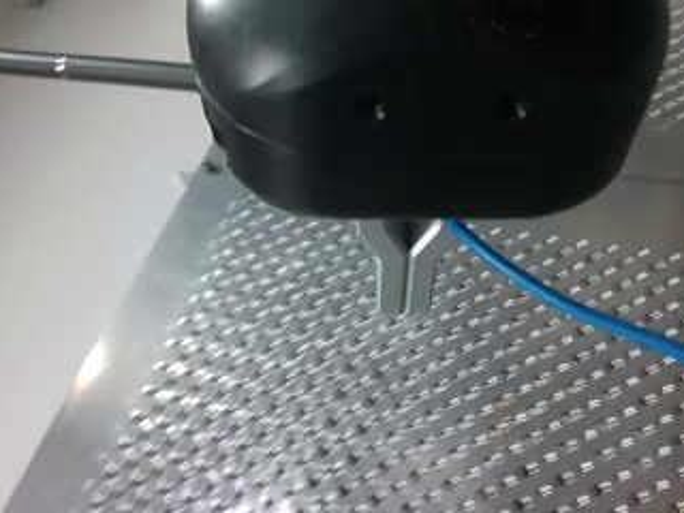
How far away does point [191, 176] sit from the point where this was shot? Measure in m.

0.593 m

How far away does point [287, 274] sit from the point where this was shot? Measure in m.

0.490 m

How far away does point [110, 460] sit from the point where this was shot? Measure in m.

0.424 m

